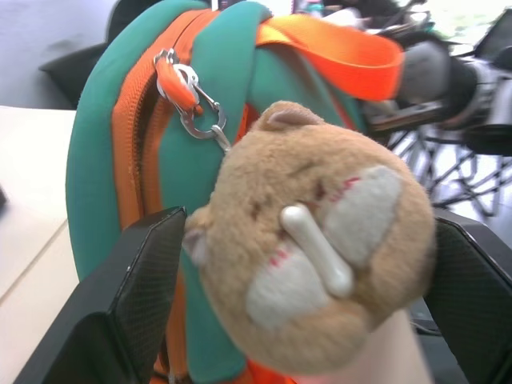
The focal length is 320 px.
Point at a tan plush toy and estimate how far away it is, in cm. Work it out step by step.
Pixel: (310, 243)
Opposite edges: (219, 318), (394, 155)
Size in pixels = sqrt((394 - 219)**2 + (318 - 155)**2) = 239 px
Physical size ~ 6.4 cm
Depth = focal length * physical size / size in pixels = 320 * 6.4 / 239 = 8.6 cm
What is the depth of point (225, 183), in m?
0.100
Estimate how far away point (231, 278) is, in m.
0.082
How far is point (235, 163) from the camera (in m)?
0.100
